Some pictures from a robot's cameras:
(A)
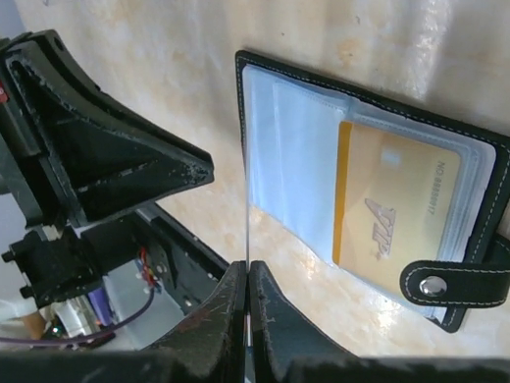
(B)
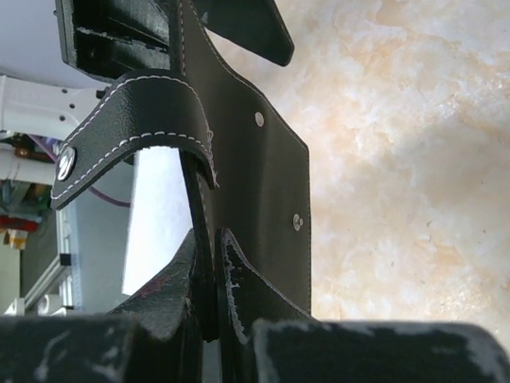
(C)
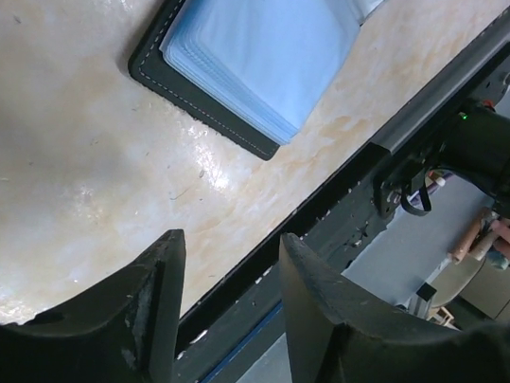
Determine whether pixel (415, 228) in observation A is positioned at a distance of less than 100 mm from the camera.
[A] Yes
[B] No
B
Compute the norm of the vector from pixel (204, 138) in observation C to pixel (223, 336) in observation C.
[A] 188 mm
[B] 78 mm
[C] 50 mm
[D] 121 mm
A
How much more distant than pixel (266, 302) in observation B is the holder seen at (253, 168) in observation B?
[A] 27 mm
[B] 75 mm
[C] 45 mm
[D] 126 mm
B
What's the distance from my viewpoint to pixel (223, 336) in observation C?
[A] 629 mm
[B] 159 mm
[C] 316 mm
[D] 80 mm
C
